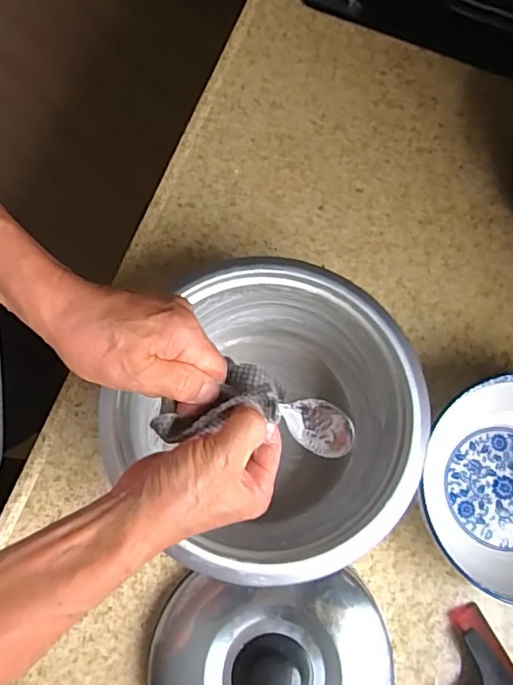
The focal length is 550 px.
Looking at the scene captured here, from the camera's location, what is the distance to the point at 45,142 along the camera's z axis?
4.876 ft

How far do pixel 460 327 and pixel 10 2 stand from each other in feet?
5.495

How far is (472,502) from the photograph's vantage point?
52.6 cm

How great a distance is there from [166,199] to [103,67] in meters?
1.142

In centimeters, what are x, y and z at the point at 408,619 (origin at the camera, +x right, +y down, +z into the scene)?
(14.3, 26.1, 50.4)

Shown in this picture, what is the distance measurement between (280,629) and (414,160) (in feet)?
1.678

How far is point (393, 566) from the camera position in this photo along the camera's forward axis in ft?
1.693

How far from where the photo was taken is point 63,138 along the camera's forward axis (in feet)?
4.878

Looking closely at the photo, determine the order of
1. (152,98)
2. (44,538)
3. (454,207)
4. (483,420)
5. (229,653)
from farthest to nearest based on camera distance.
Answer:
1. (152,98)
2. (454,207)
3. (483,420)
4. (229,653)
5. (44,538)

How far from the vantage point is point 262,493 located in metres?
0.364

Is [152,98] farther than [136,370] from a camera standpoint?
Yes

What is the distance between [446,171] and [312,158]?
152 mm

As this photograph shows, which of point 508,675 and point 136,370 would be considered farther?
point 508,675

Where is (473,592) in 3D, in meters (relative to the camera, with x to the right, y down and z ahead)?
(0.208, 0.239, 0.513)

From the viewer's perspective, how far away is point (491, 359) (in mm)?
585

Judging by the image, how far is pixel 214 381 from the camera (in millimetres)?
370

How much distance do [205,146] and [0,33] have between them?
4.406ft

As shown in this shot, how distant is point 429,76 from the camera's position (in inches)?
26.50

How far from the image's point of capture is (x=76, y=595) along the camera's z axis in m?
0.307

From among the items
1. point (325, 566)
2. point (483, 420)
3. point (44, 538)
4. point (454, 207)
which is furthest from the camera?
point (454, 207)

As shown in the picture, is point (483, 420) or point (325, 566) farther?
point (483, 420)

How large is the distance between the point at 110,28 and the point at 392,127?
1.233 meters

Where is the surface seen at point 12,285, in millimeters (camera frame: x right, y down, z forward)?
(-142, -32, 327)
